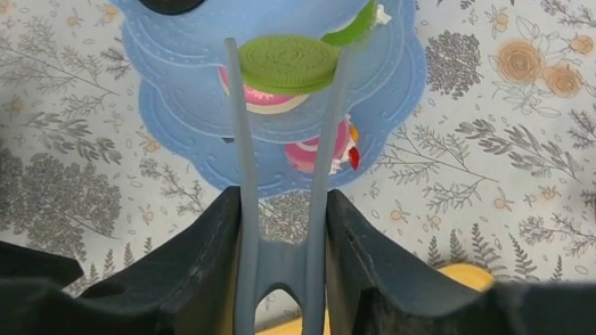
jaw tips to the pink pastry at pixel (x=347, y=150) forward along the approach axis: 6.6 inches.
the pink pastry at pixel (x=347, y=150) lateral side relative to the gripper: Right.
